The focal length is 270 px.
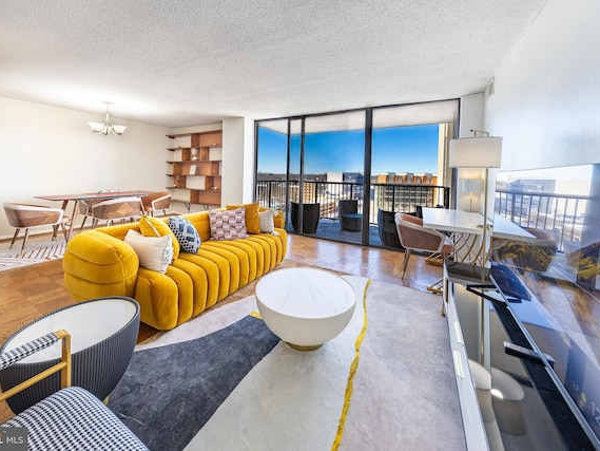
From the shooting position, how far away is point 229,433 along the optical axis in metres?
1.23

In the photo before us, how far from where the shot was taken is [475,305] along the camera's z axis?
5.93ft

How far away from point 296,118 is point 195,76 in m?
2.30

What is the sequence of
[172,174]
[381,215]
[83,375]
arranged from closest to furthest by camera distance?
1. [83,375]
2. [381,215]
3. [172,174]

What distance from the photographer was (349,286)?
2.06 meters

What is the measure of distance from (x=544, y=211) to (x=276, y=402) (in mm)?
1556

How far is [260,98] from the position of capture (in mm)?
4177

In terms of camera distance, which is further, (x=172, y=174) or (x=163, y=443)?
(x=172, y=174)

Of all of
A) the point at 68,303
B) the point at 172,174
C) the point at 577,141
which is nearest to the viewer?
the point at 577,141

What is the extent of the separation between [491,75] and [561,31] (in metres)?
1.66

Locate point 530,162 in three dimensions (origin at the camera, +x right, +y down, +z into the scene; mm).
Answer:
(1614, -445, 1951)

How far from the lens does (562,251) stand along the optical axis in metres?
1.07

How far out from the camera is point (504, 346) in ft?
4.34

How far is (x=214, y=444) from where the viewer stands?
117cm

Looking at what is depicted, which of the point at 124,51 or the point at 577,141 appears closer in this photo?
the point at 577,141

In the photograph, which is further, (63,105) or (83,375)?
(63,105)

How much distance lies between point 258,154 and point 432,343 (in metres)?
4.93

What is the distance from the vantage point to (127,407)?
1.33m

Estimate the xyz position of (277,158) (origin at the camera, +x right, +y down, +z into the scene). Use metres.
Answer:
(-0.48, -1.40, 5.70)

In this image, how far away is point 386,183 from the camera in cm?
482

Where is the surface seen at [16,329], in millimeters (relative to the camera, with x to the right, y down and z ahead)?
(-2150, 780, 1982)

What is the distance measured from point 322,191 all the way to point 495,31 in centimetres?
367

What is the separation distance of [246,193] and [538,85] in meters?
4.74
